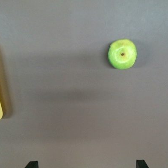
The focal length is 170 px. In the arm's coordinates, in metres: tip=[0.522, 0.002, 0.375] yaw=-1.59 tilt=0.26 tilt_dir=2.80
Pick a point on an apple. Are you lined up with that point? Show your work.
Apple: at (122, 54)
Where the gripper would land: (103, 79)
Gap right in the picture ≈ 0.049 m
Gap up in the picture ≈ 0.081 m
Picture right, in the arm's axes = (cos(yaw), sin(yaw)) = (cos(-1.59), sin(-1.59)) = (-0.019, -1.000)
Picture up, in the arm's axes = (-sin(yaw), cos(yaw)) = (1.000, -0.019)
Move = gap right × picture right + gap up × picture up = 0.049 × (-0.019, -1.000) + 0.081 × (1.000, -0.019) = (0.080, -0.051) m
Goal = tip + move = (0.522, 0.002) + (0.080, -0.051) = (0.602, -0.049) m
Length of the move = √(0.080² + (-0.051)²) = 0.095 m
Lined up (within 0.02 m)? 0.095 ≥ 0.02, so no
